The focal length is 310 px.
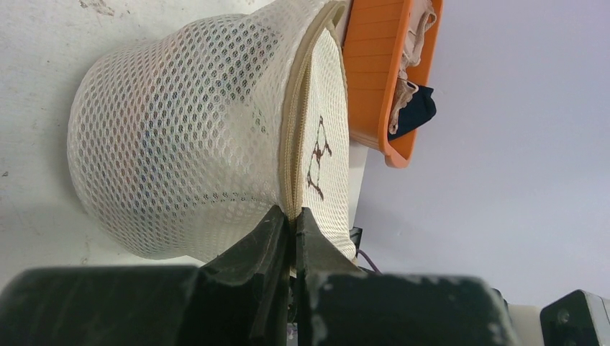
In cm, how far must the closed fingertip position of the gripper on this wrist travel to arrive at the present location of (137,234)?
9.1

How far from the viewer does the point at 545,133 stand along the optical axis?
62.8 cm

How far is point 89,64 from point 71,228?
0.105 metres

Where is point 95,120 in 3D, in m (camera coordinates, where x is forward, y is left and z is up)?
(0.160, 0.108, 0.029)

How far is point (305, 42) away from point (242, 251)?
0.283ft

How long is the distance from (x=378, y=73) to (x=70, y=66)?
369 millimetres

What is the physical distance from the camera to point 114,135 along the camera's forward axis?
0.154 metres

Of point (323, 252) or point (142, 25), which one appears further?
point (142, 25)

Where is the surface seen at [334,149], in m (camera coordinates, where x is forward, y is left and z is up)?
(0.199, -0.020, 0.017)

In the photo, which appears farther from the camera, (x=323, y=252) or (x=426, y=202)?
(x=426, y=202)

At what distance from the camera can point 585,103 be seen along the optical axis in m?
0.600

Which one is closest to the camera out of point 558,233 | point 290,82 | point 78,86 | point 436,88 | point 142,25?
point 290,82

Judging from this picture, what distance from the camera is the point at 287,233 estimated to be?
0.123 metres

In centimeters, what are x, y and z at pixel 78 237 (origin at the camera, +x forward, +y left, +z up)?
(20.5, 14.9, -4.0)

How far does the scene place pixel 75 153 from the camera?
168mm

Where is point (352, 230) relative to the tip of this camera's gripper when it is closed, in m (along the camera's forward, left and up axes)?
(0.626, -0.128, -0.116)

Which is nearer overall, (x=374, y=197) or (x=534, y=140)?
(x=534, y=140)

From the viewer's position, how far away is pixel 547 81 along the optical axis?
628 mm

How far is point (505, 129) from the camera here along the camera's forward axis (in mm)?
661

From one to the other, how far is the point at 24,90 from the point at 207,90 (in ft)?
0.363

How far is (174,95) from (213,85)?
0.020m

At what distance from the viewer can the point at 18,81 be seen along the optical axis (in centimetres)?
16.3

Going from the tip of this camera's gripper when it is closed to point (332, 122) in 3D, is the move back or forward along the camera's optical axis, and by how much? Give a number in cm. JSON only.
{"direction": "forward", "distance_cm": 4.3}

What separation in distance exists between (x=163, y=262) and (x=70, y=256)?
3.06 inches

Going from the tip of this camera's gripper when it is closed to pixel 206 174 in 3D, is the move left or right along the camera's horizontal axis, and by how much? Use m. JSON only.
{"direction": "left", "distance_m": 0.039}

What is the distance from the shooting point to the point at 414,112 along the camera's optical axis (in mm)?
624

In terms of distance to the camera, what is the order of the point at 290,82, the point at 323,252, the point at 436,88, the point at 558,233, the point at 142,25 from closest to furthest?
the point at 323,252, the point at 290,82, the point at 142,25, the point at 558,233, the point at 436,88
